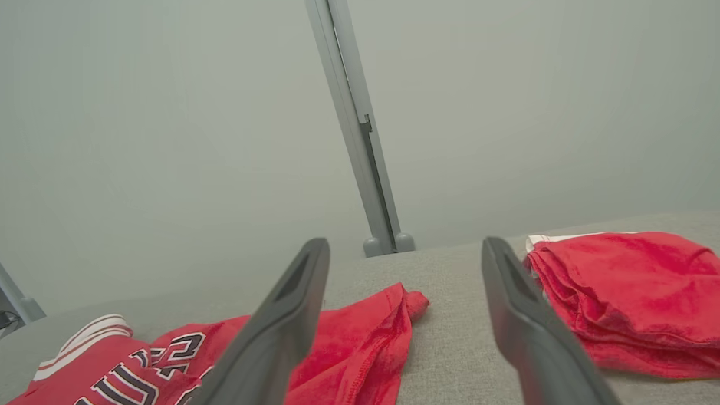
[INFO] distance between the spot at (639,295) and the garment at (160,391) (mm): 383
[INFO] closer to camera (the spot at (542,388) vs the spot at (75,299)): spot at (542,388)
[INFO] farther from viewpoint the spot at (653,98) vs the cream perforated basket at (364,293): No cream perforated basket visible.
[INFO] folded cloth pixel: (659,307)
